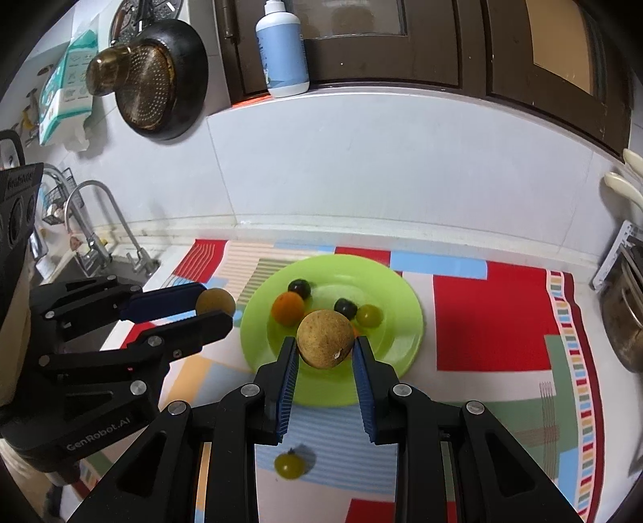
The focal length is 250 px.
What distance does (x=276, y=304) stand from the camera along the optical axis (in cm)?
29.2

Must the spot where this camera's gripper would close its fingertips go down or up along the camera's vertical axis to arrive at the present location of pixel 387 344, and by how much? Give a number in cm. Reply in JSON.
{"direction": "down", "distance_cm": 3.9}

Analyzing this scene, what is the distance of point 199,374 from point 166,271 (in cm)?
26.5

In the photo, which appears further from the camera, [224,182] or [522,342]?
[224,182]

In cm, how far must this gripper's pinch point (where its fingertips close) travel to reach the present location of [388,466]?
15.9

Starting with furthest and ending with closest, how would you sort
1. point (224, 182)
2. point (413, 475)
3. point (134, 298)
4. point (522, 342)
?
1. point (224, 182)
2. point (522, 342)
3. point (134, 298)
4. point (413, 475)

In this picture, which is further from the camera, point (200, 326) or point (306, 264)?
point (306, 264)

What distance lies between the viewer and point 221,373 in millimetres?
264

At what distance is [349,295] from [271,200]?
195 millimetres

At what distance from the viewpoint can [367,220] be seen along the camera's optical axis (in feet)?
1.19

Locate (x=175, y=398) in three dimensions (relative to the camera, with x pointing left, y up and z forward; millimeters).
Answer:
(185, -150, 237)

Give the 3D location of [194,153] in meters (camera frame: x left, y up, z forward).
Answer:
(0.221, 0.208, 0.337)

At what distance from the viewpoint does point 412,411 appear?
0.208 ft

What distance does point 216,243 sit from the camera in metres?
0.43

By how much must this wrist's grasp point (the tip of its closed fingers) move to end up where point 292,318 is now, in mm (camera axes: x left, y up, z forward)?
(40, -12, 158)

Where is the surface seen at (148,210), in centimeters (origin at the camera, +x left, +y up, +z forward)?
(41.6, 15.6, 46.0)

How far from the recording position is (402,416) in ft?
0.22

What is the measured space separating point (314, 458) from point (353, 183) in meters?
0.34

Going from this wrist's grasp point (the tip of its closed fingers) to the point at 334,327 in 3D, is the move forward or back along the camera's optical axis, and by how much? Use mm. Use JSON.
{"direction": "back", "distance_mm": 20}

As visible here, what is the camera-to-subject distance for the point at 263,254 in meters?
0.41

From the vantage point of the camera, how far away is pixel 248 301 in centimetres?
31.7

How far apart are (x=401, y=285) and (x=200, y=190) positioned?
0.38 m

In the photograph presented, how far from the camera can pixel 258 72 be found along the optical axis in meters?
0.28

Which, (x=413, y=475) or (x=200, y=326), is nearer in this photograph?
(x=413, y=475)

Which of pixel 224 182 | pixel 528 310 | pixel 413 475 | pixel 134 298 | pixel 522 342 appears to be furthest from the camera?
pixel 224 182

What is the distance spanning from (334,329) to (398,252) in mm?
280

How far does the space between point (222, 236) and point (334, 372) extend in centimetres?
33.0
